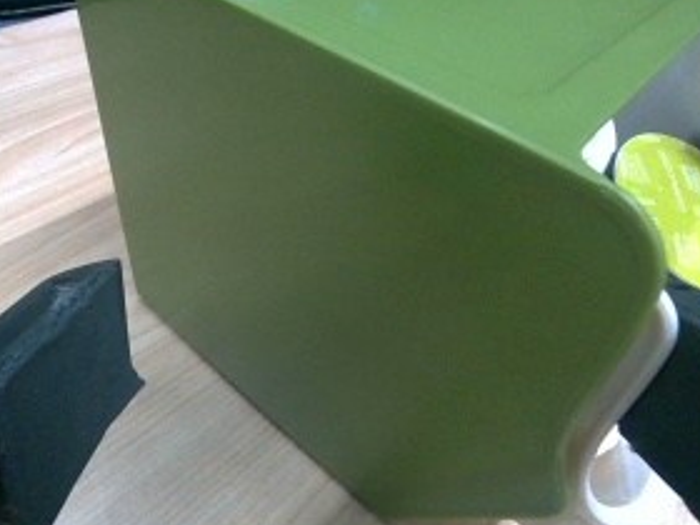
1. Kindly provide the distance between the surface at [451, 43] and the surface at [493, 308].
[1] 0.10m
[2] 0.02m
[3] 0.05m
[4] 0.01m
3
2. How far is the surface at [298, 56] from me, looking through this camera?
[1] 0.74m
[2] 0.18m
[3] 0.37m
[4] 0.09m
4
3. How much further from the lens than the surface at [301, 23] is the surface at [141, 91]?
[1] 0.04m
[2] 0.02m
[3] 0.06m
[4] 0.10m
1
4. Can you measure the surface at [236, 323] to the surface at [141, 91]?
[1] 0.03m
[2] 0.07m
2
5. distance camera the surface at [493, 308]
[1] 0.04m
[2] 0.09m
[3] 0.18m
2
